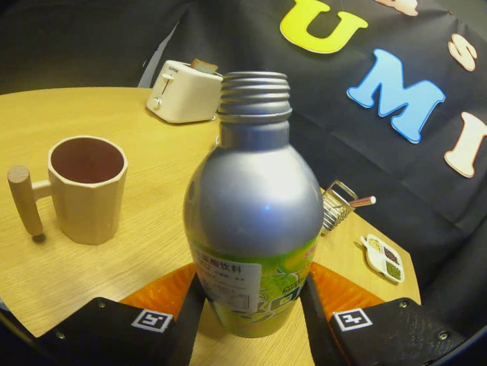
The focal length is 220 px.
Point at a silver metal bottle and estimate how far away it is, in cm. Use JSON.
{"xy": [253, 195], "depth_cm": 7.5}
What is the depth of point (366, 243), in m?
0.434
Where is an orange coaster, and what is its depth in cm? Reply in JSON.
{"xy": [157, 293], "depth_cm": 9.3}
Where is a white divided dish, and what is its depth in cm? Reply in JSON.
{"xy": [384, 257], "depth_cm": 41.3}
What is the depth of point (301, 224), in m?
0.079
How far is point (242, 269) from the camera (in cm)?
8.0
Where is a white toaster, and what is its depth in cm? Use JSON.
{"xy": [183, 91], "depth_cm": 47.4}
